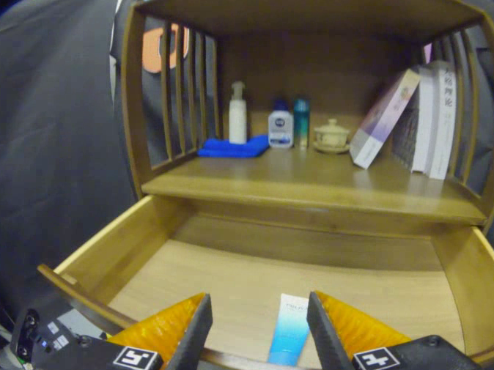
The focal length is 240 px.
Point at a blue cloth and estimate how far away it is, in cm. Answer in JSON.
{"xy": [218, 149], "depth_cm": 51.7}
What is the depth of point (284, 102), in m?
0.54
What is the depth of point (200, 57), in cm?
44.5
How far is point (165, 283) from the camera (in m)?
0.30
